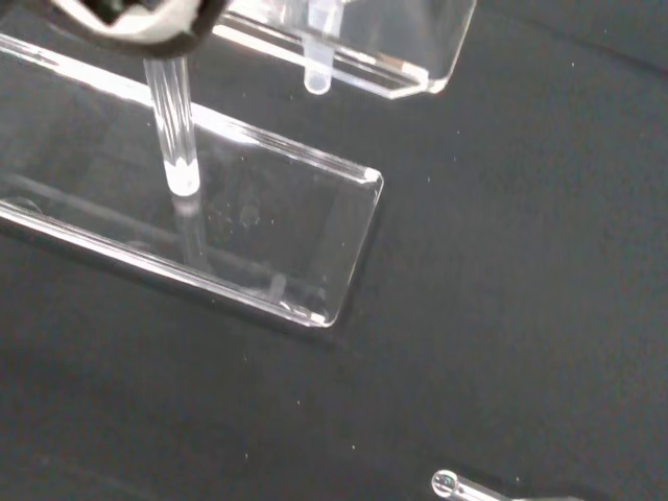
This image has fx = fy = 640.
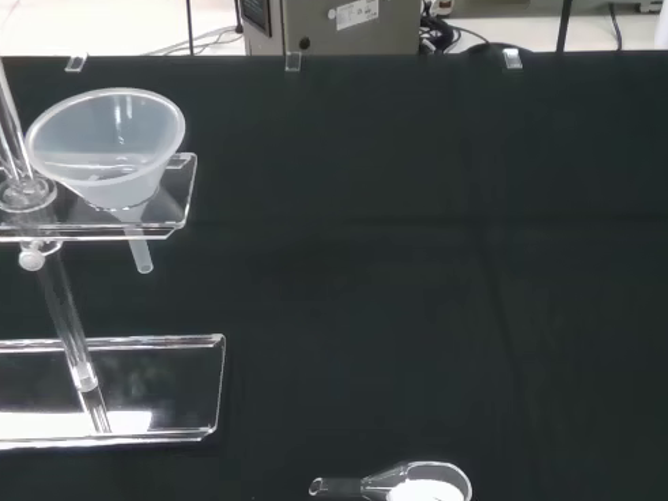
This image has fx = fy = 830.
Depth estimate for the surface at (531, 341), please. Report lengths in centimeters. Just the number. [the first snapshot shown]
33.7
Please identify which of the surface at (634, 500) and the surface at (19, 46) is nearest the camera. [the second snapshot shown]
surface at (634, 500)
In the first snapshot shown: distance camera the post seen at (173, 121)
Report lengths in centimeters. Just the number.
27.8
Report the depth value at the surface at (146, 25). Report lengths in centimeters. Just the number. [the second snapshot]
272.4
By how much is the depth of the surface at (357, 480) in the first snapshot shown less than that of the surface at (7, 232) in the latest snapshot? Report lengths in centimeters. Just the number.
18.8
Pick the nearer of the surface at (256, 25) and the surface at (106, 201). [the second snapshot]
surface at (106, 201)
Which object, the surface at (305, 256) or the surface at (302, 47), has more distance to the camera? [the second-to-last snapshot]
surface at (305, 256)
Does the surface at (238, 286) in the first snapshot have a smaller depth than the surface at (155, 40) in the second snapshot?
yes
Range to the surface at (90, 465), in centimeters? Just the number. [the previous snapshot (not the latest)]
28.3
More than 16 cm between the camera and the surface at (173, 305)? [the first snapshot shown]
yes
